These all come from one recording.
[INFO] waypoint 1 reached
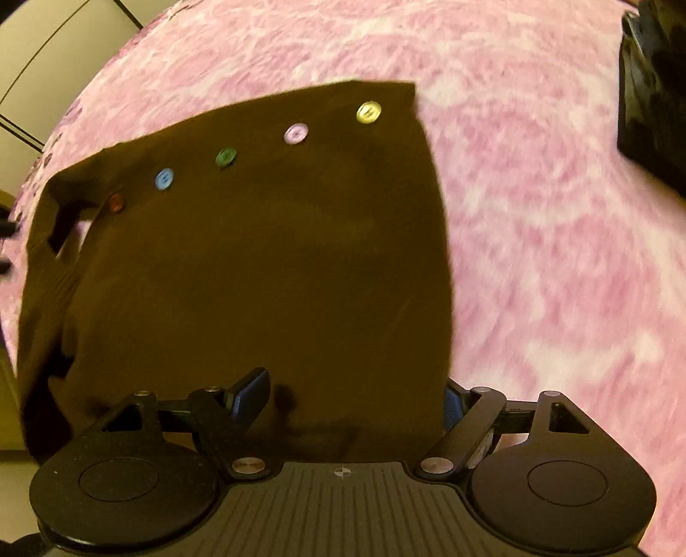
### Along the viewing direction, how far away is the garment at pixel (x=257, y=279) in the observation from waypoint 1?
199 mm

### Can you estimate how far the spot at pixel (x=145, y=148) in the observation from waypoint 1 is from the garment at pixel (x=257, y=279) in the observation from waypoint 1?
209 mm

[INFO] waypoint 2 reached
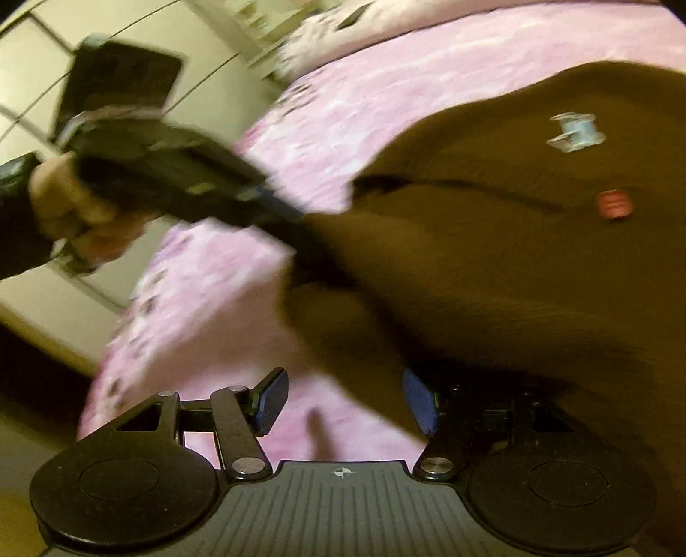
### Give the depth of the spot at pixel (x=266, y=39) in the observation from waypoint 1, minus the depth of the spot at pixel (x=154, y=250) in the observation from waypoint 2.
-1065 mm

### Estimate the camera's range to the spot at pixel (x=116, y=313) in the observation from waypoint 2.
1161 mm

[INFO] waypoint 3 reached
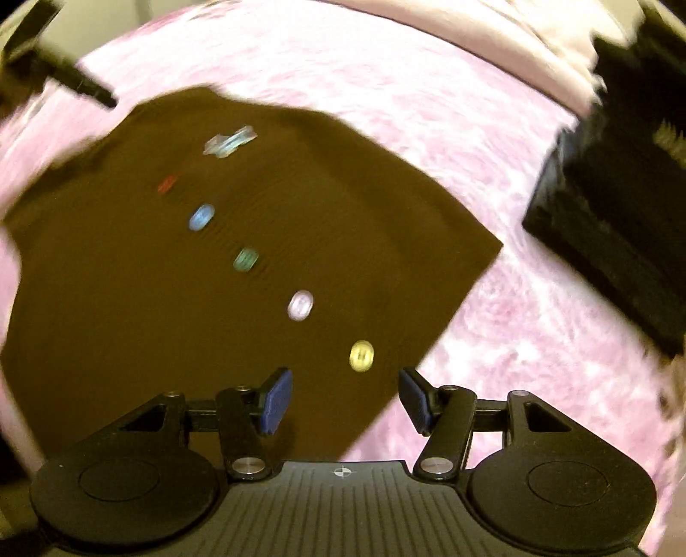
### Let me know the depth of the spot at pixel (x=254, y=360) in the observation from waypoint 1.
185 mm

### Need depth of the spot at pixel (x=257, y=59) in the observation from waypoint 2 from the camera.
1493 mm

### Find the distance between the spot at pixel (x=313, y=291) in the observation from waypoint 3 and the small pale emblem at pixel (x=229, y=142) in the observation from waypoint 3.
225 mm

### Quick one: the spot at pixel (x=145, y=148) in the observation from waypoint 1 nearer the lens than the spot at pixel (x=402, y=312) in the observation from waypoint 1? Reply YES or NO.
NO

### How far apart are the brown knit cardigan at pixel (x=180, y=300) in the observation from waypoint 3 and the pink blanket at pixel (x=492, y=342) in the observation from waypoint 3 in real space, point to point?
285 mm

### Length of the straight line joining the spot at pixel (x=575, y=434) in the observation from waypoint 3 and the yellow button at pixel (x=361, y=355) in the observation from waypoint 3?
189 mm

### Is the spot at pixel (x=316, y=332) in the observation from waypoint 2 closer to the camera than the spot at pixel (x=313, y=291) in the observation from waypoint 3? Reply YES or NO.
YES

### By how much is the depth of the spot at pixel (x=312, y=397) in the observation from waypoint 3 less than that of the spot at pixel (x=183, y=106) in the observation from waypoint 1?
65 mm

